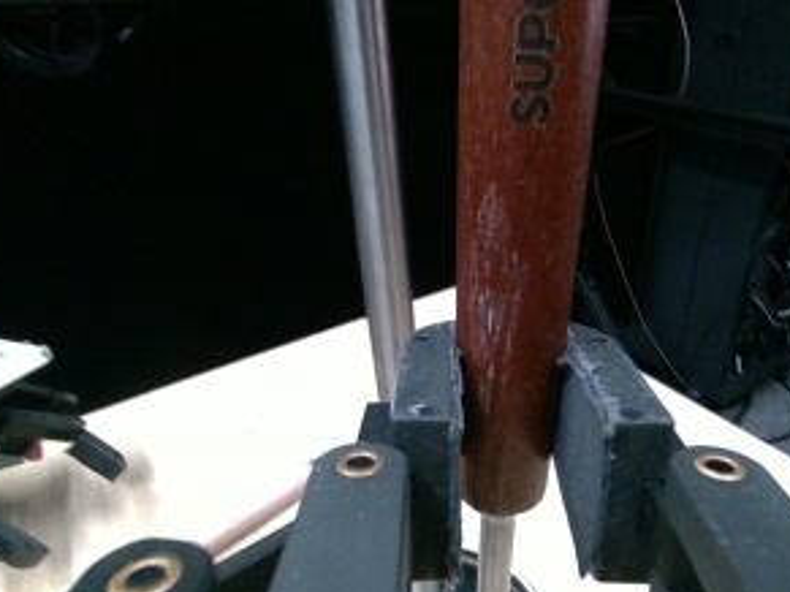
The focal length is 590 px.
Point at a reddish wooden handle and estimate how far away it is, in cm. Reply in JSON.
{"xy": [530, 39], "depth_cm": 6.9}
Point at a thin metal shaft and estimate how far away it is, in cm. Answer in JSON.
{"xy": [498, 525], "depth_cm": 10.9}
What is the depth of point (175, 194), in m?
1.060
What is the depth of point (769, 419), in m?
1.559
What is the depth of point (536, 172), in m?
0.076
